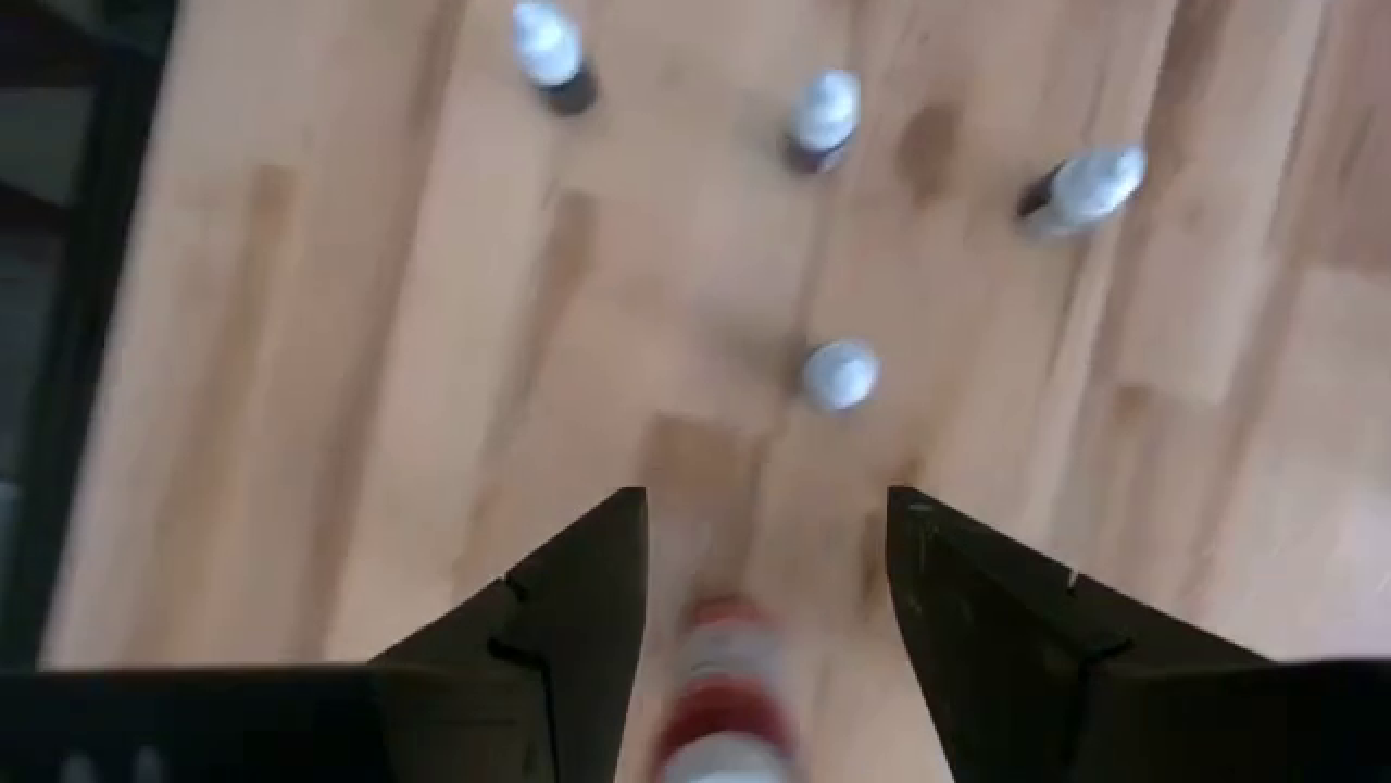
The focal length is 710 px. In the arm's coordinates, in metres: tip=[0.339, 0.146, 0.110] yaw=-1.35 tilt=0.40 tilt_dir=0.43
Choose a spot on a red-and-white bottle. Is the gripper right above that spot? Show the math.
Red-and-white bottle: at (707, 697)
Where the gripper would land: (772, 464)
Gap right in the image ≈ -0.015 m
Gap up in the image ≈ -0.049 m
Image right, in the arm's axes = (cos(yaw), sin(yaw)) = (cos(-1.35), sin(-1.35)) = (0.219, -0.976)
Image up, in the arm's axes = (-sin(yaw), cos(yaw)) = (0.976, 0.219)
Move = gap right × image right + gap up × image up = -0.015 × (0.219, -0.976) + (-0.049) × (0.976, 0.219) = (-0.051, 0.004) m
Goal = tip + move = (0.339, 0.146) + (-0.051, 0.004) = (0.288, 0.150) m
Length of the move = √((-0.051)² + 0.004²) = 0.051 m
Lined up (within 0.02 m)? 0.051 ≥ 0.02, so no
